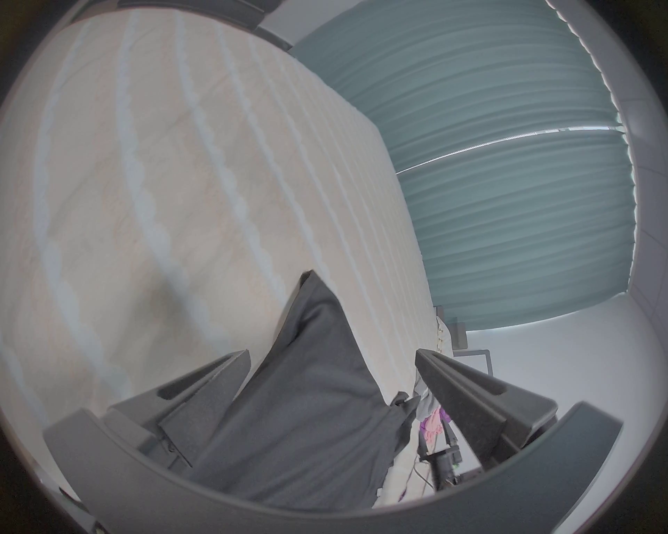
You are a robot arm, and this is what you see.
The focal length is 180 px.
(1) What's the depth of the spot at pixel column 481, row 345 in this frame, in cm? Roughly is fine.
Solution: 134 cm
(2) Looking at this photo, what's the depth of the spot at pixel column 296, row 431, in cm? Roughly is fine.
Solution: 14 cm
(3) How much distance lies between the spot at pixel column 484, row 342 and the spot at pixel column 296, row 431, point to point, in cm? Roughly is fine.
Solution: 200 cm
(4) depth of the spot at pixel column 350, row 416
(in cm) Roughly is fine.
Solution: 22 cm
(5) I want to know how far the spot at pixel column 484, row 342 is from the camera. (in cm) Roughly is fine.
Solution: 134 cm
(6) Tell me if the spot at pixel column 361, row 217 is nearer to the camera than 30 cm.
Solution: no
